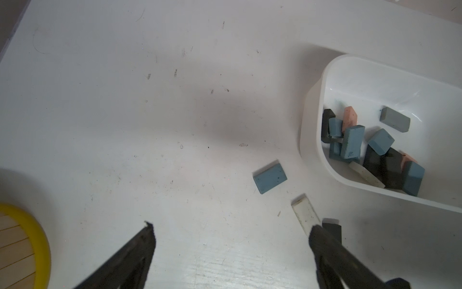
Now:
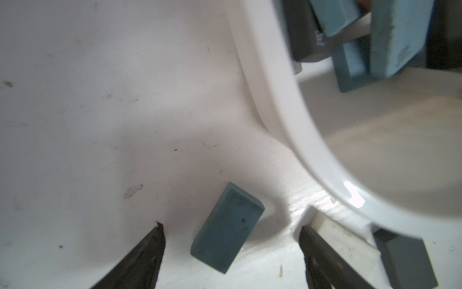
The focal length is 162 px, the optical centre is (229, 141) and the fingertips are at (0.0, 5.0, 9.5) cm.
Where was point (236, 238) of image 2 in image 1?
[272, 182]
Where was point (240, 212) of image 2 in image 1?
[278, 174]
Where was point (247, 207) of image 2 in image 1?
[282, 174]
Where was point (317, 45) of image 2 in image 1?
[327, 136]
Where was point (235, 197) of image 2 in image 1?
[279, 167]
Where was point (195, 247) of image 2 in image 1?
[256, 176]
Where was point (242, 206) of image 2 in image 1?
[280, 172]
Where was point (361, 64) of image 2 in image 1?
[338, 151]
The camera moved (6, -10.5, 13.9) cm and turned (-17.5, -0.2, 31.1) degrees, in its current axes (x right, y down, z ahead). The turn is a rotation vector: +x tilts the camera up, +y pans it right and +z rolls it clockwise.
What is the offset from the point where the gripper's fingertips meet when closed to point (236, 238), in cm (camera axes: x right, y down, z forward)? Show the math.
In image 1: (272, 182)
Lens distortion: small
Without the rotation = (272, 182) rotated by (17.5, 0.2, -31.1) degrees = (274, 106)
Shift in y = 106 − 238 = -132 px
Pixels from centre = 106 − 141 = -35 px
Depth = (focal length × move down − pixels from centre × move ahead) ÷ shift = (162 × (-10.5) − (-35) × 13.9) ÷ (-132) = (-1701 − (-486.5)) ÷ (-132) = -1214.5 ÷ (-132) = 9.2 cm
Right of the camera ≈ 0.4 cm
Down from the camera ≈ 5.1 cm
From the fingertips = (right, down, depth) − fingertips = (0.4, 5.1, 9.2) − (0.0, 5.0, 9.5) = (0.4, 0.1, -0.3) cm
Is that point where the fingertips would close? yes
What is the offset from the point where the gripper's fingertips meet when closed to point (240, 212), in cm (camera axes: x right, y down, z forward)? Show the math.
In image 1: (278, 174)
Lens distortion: small
Without the rotation = (278, 174) rotated by (17.5, 0.2, -31.1) degrees = (276, 96)
Shift in y = 96 − 212 = -116 px
Pixels from centre = 96 − 141 = -45 px
Depth = (focal length × move down − pixels from centre × move ahead) ÷ shift = (162 × (-10.5) − (-45) × 13.9) ÷ (-116) = (-1701 − (-625.5)) ÷ (-116) = -1075.5 ÷ (-116) = 9.3 cm
Right of the camera ≈ 0.6 cm
Down from the camera ≈ 3.8 cm
From the fingertips = (right, down, depth) − fingertips = (0.6, 3.8, 9.3) − (0.0, 5.0, 9.5) = (0.6, -1.2, -0.2) cm
Is that point where the fingertips would close? maybe
